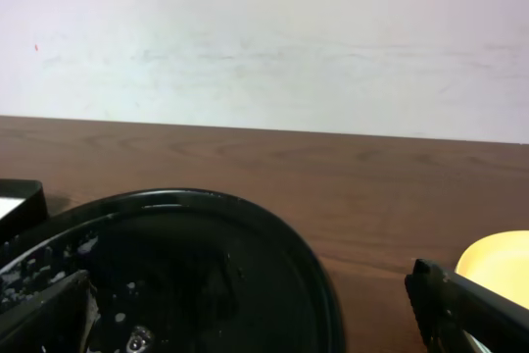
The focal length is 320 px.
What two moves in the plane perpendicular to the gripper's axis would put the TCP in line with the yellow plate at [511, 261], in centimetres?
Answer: The gripper should go 23.7 cm to the right and 11.4 cm down.
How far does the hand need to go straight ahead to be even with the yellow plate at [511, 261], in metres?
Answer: Still 0.152 m.
